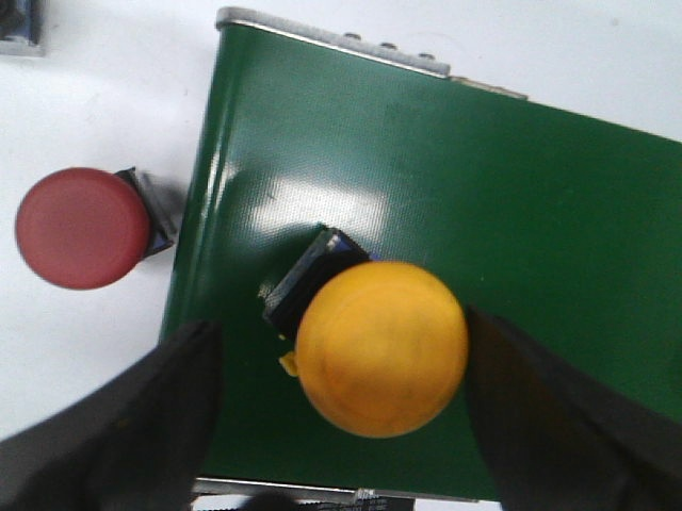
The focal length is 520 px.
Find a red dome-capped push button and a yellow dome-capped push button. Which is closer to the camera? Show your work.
Red dome-capped push button: at (81, 226), depth ≈ 16.2 cm
Yellow dome-capped push button: at (380, 347), depth ≈ 12.1 cm
Depths: 12.1 < 16.2
Answer: yellow dome-capped push button
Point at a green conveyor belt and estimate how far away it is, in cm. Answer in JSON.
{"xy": [512, 213], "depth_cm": 19.5}
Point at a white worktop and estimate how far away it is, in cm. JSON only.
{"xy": [97, 118], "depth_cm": 23.0}
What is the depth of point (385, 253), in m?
0.188
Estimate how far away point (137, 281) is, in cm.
23.7
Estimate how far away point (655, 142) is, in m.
0.204
